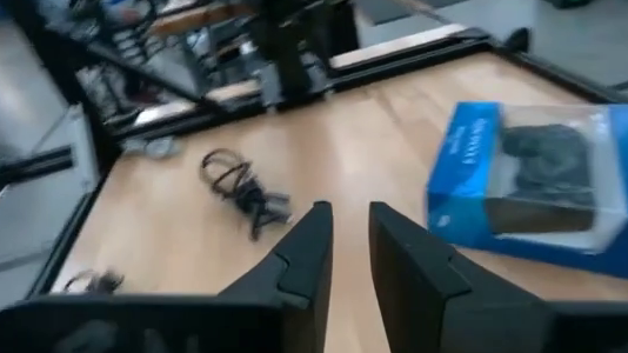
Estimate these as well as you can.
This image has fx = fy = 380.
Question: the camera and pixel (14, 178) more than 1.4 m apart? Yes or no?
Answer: No

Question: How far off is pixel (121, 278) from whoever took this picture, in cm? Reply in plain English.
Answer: In camera coordinates, pixel (121, 278) has a depth of 43.8 cm.

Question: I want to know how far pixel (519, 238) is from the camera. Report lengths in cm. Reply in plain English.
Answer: In camera coordinates, pixel (519, 238) has a depth of 33.3 cm.

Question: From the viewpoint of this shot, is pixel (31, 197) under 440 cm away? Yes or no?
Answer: Yes

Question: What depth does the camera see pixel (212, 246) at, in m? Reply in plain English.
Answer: Seen from the camera, pixel (212, 246) lies at a depth of 0.451 m.

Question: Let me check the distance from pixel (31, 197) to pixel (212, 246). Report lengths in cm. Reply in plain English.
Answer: Pixel (31, 197) and pixel (212, 246) are 290.3 cm apart.

